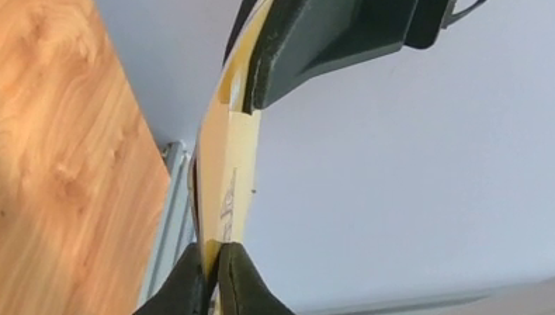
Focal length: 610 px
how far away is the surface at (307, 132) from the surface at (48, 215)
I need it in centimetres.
32.9 centimetres
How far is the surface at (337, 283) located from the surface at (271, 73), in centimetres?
63.8 centimetres
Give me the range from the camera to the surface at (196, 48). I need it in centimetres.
57.0 centimetres
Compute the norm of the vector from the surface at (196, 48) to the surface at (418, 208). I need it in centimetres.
29.7 centimetres
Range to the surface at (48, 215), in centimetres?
34.7 centimetres
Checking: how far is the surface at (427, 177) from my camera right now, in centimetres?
65.4 centimetres
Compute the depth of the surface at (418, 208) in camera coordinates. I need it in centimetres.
67.6 centimetres
